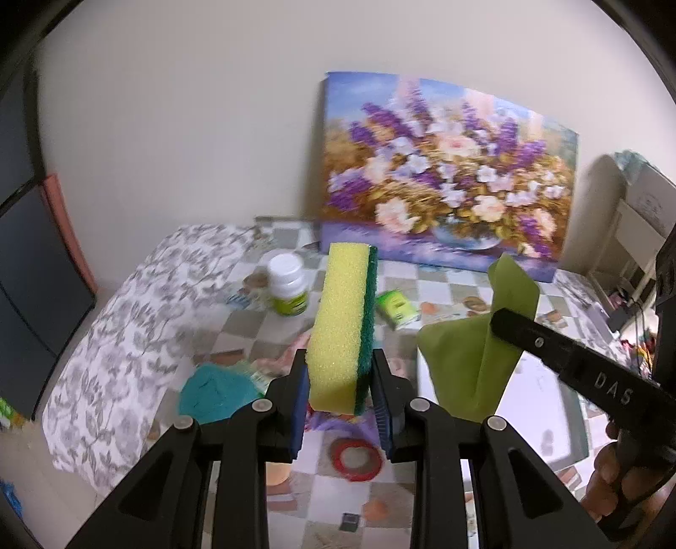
Towing the bottle at column 287, row 283 and the sponge at column 341, row 342 away from the lens together, is the sponge at column 341, row 342 the trailing one?
[a] yes
[b] no
[a] yes
Reading the image from left to right, which do you come to first, the flower painting at column 437, row 172 or the bottle at column 287, row 283?
[a] the flower painting
[b] the bottle
[b] the bottle
Using a depth slice that isolates whichever of the flower painting at column 437, row 172 and the sponge at column 341, row 342 is nearer, would the slice exclude the sponge at column 341, row 342?
[a] no
[b] yes
[a] no
To crop the bottle at column 287, row 283 out of this picture while leaving the flower painting at column 437, row 172 in, which edge, right or left, should the crop come from?
[a] left
[b] right
[a] left
